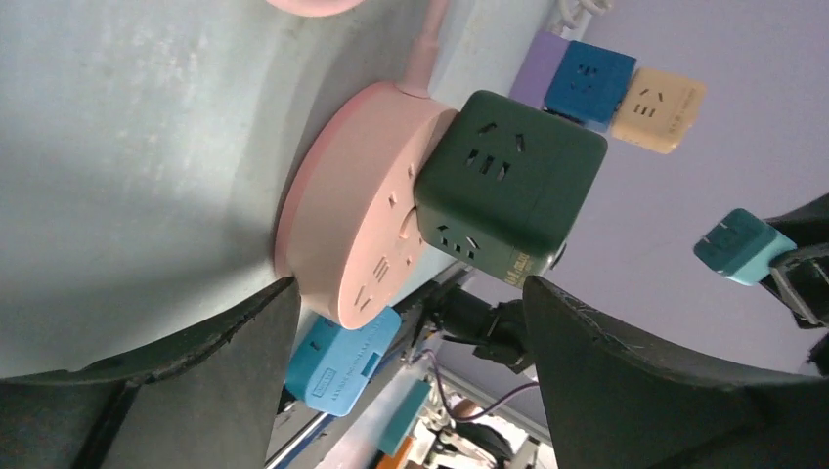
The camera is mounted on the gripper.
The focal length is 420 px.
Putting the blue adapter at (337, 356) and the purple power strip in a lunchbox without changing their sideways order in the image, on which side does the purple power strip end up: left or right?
Right.
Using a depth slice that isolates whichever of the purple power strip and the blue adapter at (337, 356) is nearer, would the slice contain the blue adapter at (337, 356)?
Yes.
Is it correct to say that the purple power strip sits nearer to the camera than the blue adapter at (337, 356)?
No.
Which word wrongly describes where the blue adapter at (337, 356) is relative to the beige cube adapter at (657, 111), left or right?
Right.
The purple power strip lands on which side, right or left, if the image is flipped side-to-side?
Left.
